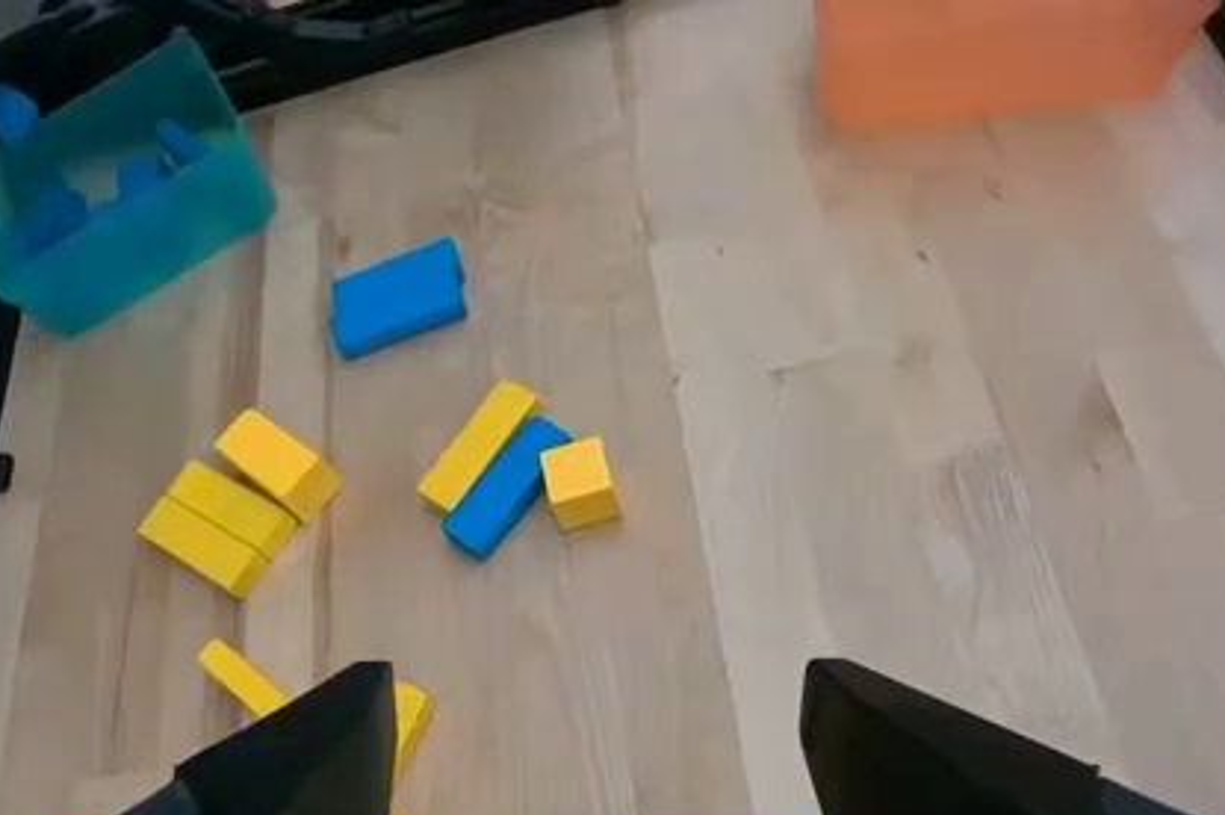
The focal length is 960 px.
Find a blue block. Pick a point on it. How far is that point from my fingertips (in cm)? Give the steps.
Where the fingertips would meet: at (607, 699), depth: about 10.9 cm
Blue block: at (506, 488), depth: about 46.7 cm
Ahead = object depth - fingertip depth = 46.7 - 10.9 = 35.8 cm
Right of the fingertips: about -1.4 cm
Down from the fingertips: about -4.2 cm
Total distance = sqrt(ahead^2 + right^2 + down^2) = sqrt(35.8^2 + (-1.4)^2 + (-4.2)^2) = 36.1 cm
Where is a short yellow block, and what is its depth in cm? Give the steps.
Pixel: (264, 453)
Edges: (232, 426), (327, 501)
Span in the image = sqrt((327 - 232)^2 + (501 - 426)^2) = 121 px
Actual span: about 6.6 cm
Distance = focal length * actual span / span in the image = 960 * 6.6 / 121 = 52.4 cm
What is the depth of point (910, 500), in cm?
42.7
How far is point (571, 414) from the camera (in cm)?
49.3
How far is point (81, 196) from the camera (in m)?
0.638
